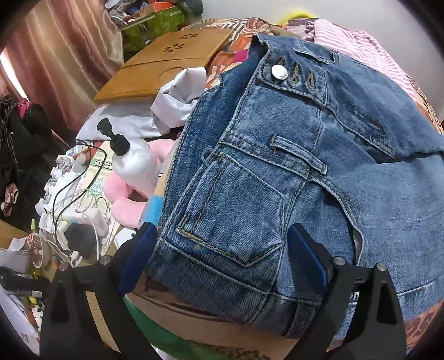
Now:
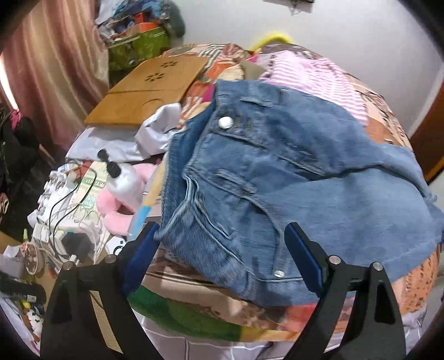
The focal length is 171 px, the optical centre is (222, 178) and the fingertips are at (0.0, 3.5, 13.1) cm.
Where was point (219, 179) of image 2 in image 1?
[276, 152]
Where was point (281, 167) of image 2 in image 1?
[351, 141]
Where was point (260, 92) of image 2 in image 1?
[309, 50]
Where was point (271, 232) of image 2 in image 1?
[345, 233]
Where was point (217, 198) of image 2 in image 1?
[271, 183]
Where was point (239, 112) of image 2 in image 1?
[296, 61]
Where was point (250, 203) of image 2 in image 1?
[320, 190]
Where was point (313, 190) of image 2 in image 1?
[386, 175]
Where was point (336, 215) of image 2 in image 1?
[412, 210]
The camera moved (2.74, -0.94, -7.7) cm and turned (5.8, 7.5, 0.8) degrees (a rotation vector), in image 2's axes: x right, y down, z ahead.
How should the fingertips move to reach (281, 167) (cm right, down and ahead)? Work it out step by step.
Match in image 1: (351, 141)
Lens distortion: too large to triangulate
Depth by eye ~ 22.6 cm
Right of the camera ~ 8.3 cm
Down from the camera ~ -1.5 cm
Offset = (right, down, depth) - fingertips = (8.3, -1.5, 22.6) - (0.0, 3.5, 13.1) = (8.3, -5.0, 9.5) cm
Between the fingers? no
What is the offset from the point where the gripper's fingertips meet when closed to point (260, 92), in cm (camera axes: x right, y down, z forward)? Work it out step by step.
Match in image 1: (309, 50)
Lens distortion: too large to triangulate
Depth by eye ~ 27.5 cm
Right of the camera ~ 7.0 cm
Down from the camera ~ -15.5 cm
Offset = (right, down, depth) - fingertips = (7.0, -15.5, 27.5) - (0.0, 3.5, 13.1) = (7.0, -19.0, 14.4) cm
Between the fingers? no
